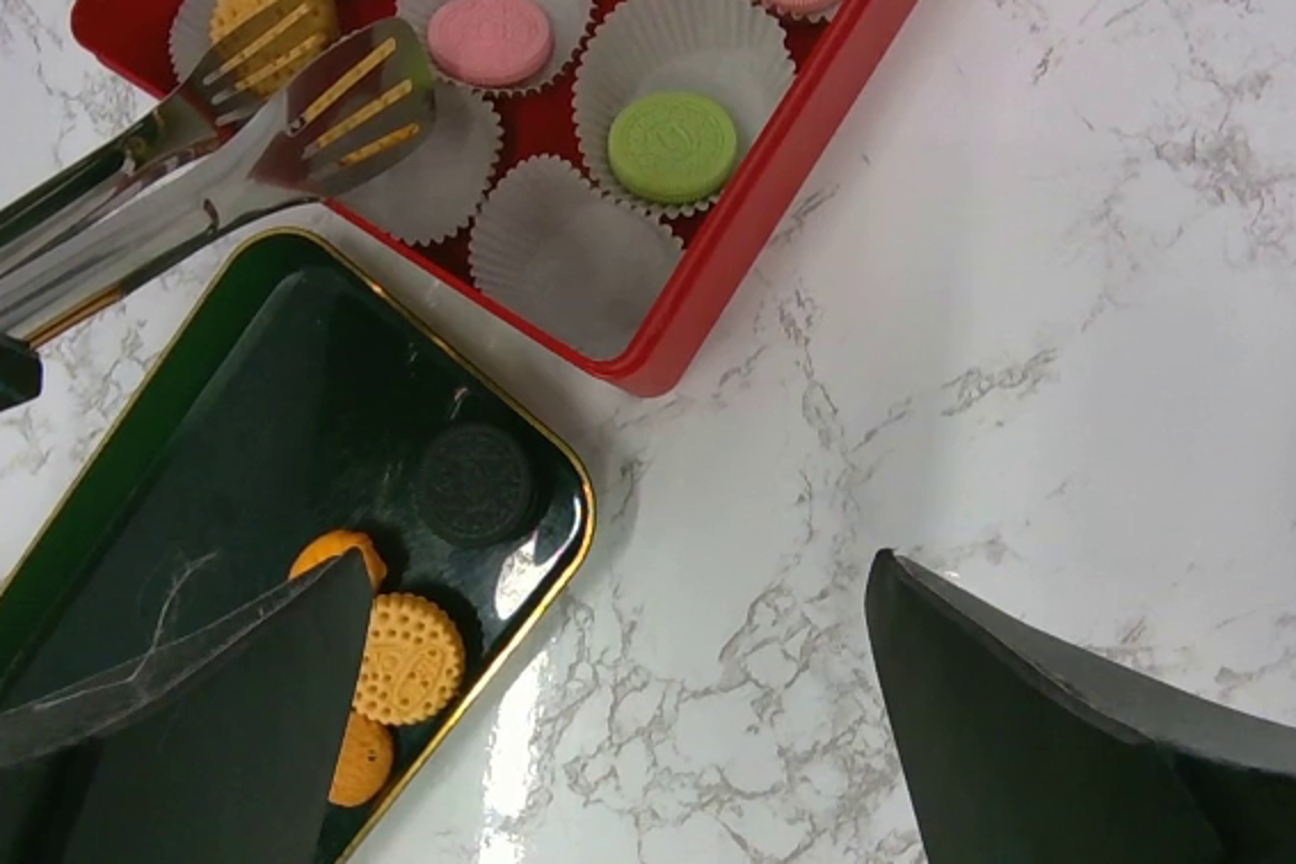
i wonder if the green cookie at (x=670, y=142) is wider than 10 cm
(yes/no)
No
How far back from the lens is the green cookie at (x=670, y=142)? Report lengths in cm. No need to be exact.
About 30 cm.
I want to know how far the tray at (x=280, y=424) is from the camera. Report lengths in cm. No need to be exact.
The tray at (x=280, y=424) sits about 36 cm away.
